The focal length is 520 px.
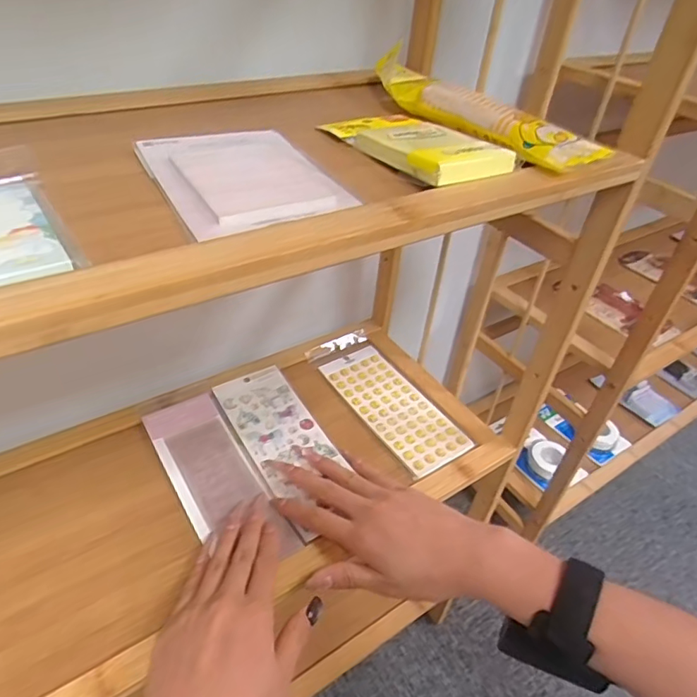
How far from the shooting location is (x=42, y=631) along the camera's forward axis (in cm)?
34.6

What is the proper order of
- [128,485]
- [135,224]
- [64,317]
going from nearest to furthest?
[64,317]
[135,224]
[128,485]

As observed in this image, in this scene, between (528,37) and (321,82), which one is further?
(528,37)

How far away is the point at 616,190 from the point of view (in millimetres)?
329

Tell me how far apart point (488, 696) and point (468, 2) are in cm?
78.3

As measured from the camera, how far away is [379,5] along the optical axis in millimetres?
421

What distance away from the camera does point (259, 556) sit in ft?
1.229

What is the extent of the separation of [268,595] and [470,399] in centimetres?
67.3

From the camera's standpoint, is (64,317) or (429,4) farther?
(429,4)

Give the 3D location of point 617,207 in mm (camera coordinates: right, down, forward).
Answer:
(173, -90, 335)

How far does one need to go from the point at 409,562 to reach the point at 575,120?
457 mm

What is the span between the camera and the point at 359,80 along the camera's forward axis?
40.7 cm

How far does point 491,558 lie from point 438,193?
0.245m

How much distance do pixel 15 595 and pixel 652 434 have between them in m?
0.929

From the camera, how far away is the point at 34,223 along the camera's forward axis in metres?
0.199

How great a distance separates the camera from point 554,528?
2.862 ft

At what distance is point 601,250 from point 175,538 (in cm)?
37.5

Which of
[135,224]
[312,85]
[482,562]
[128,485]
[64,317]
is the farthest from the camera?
[128,485]

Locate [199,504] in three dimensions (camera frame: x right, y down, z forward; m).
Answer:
(-0.121, 0.127, 0.424)

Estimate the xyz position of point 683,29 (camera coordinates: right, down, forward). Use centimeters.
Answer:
(17.7, -16.8, 27.6)

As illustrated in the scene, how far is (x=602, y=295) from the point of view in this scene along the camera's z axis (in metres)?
0.695

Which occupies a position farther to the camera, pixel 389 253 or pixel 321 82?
pixel 389 253

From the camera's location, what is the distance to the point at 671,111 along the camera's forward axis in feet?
0.955
